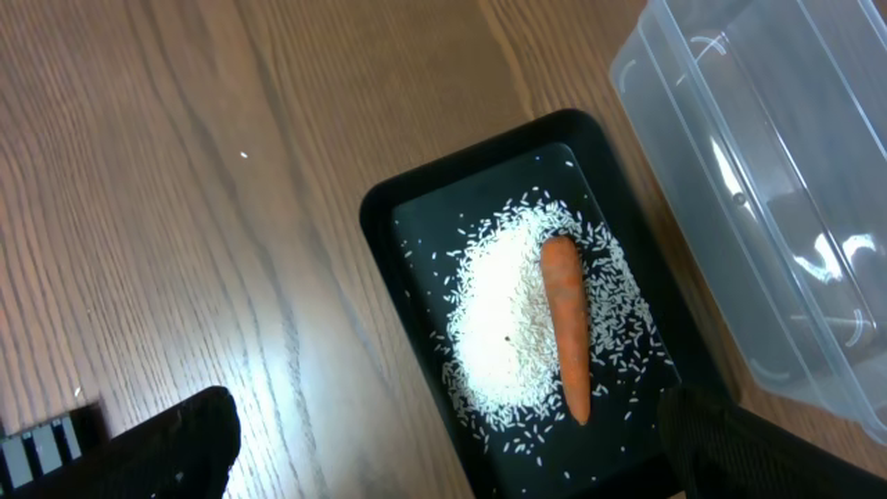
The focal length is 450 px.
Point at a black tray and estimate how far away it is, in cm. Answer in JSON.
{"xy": [448, 194], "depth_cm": 35.4}
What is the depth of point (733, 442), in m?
0.070
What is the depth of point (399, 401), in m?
0.334
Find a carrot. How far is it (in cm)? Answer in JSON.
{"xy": [561, 265], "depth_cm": 32.6}
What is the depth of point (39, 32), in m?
0.360
